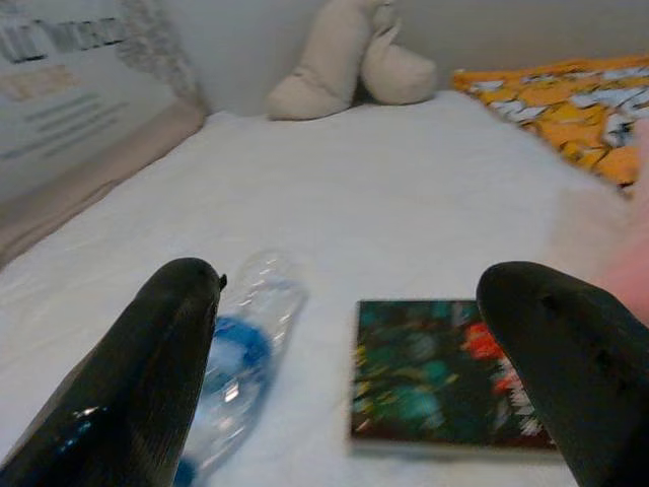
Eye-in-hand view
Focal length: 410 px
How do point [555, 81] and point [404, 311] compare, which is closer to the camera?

point [404, 311]

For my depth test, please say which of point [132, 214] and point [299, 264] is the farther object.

point [132, 214]

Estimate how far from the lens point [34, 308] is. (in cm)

48.2cm

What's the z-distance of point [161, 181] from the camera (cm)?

83.6cm

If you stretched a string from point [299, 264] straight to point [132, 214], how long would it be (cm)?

37.2cm

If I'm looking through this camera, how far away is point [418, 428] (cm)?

27.3cm

